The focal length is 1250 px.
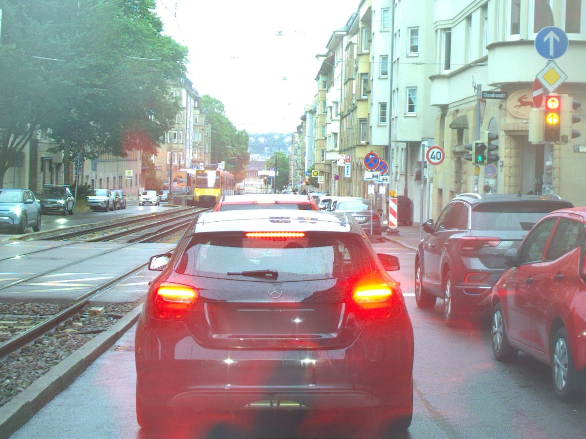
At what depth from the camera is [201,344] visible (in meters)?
7.59

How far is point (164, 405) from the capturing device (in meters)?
7.62

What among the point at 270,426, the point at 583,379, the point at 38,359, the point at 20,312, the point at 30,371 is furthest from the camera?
the point at 20,312

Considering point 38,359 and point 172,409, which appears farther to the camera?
point 38,359

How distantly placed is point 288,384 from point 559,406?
2.68 m

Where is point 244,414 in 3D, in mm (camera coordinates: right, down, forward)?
(-293, 1174, 7592)

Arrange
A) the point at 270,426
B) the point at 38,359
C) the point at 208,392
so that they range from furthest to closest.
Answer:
the point at 38,359 > the point at 270,426 > the point at 208,392

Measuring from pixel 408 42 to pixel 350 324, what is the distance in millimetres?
52407

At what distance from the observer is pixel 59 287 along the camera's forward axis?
18894 mm

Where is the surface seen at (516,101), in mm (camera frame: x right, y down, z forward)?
(6377, -3338, 35700)

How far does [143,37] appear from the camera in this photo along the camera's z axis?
74344 mm

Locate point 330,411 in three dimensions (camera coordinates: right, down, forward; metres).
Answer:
(0.23, 1.14, 7.50)

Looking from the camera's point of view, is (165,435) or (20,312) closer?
(165,435)

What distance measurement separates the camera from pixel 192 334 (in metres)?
7.59

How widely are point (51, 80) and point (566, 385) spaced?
47029 mm

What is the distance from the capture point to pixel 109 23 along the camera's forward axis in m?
57.6

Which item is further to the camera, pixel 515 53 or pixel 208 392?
pixel 515 53

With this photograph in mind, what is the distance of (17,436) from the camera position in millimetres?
7747

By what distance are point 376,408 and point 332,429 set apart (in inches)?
11.7

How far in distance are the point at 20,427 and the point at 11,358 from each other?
3.84 meters

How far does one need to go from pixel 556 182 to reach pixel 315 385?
29.0m

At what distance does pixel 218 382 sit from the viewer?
7.48 m

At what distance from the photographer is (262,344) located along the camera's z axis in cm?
753
